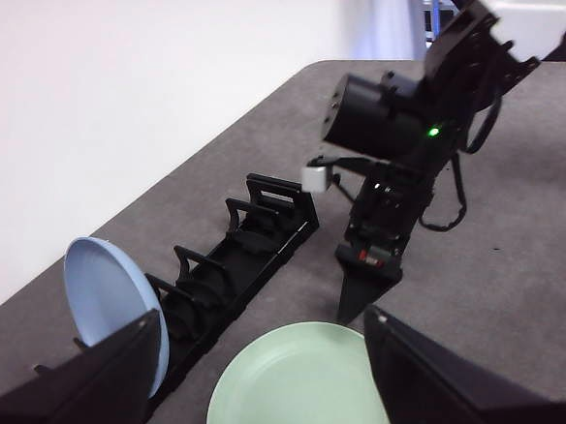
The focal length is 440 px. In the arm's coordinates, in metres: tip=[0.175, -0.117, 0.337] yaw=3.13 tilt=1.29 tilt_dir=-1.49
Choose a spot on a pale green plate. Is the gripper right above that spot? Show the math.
Pale green plate: at (299, 397)
Going straight down, the gripper lands: below the image
Error right in the image ≈ -0.062 m
Error up in the image ≈ 0.176 m
Image right, in the arm's axes = (cos(yaw), sin(yaw)) = (cos(3.13), sin(3.13)) = (-1.000, 0.012)
Image up, in the arm's axes = (-sin(yaw), cos(yaw)) = (-0.012, -1.000)
Move = error right * image right + error up * image up = -0.062 * (-1.000, 0.012) + 0.176 * (-0.012, -1.000) = (0.060, -0.177) m
Goal = tip + move = (0.175, -0.117) + (0.060, -0.177) = (0.235, -0.294) m
Distance to move = sqrt(0.060^2 + (-0.177)^2) = 0.187 m
Lined up (within 0.02 m)? 0.187 >= 0.02, so no
